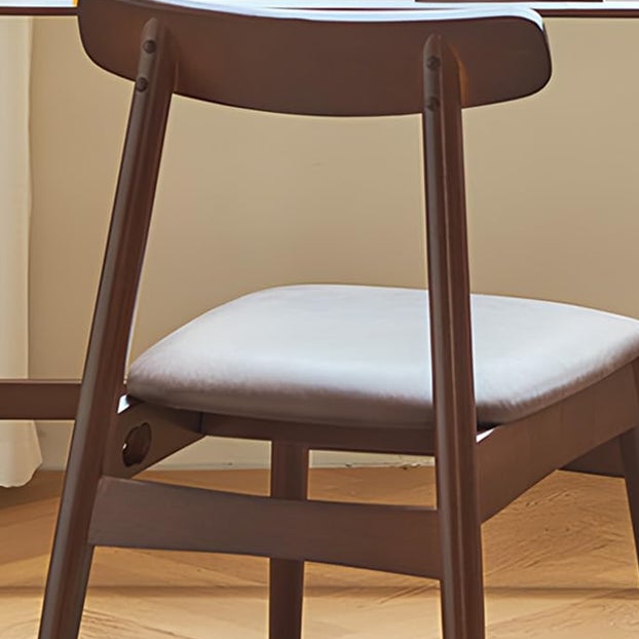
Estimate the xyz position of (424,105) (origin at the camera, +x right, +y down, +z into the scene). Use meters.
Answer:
(0.08, -0.17, 3.06)

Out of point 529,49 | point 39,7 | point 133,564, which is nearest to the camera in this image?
point 529,49

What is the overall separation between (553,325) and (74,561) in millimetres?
530

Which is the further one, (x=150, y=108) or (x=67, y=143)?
(x=67, y=143)

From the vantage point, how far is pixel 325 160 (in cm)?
550

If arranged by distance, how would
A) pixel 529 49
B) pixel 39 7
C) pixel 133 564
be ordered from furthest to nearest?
pixel 133 564 → pixel 39 7 → pixel 529 49

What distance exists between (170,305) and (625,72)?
0.74m

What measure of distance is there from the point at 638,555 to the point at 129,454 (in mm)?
577

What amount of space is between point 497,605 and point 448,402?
4.84 ft

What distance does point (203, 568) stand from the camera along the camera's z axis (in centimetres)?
479

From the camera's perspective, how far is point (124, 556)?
4.86 metres

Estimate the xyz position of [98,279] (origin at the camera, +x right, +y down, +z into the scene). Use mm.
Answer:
(-318, -57, 5509)

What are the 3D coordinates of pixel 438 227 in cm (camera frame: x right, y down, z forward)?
(10, -7, 307)

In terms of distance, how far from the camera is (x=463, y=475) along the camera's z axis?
121 inches

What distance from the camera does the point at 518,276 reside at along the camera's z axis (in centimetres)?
556

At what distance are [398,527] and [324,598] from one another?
1450 mm

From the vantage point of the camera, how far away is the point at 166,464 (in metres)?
5.62

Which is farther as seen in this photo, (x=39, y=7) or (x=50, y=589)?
(x=39, y=7)

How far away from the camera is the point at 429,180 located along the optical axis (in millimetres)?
3077

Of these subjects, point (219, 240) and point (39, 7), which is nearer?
point (39, 7)

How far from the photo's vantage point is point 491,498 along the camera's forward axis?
318 cm

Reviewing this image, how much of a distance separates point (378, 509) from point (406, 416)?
0.26 feet

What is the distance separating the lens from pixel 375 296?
3723 mm
